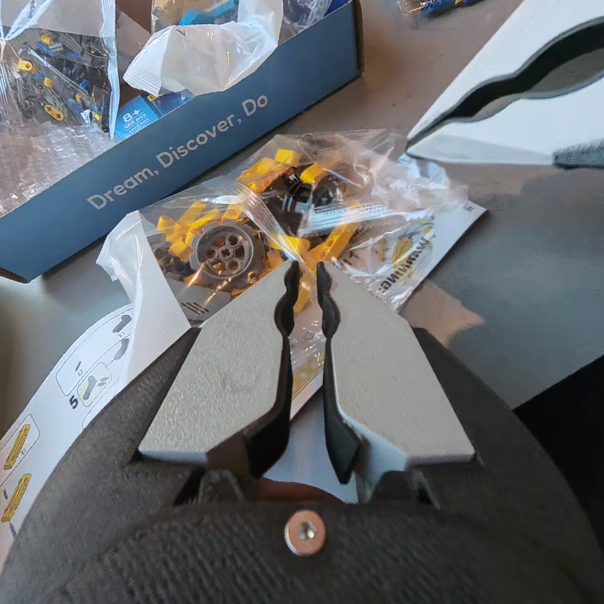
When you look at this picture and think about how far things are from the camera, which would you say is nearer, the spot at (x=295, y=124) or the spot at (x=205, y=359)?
spot at (x=205, y=359)
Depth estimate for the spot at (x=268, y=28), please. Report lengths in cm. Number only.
18.8
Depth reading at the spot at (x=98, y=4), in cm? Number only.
27.8
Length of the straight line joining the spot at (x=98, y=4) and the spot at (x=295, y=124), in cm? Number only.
18.9
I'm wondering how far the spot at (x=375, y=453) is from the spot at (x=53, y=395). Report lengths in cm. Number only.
22.0
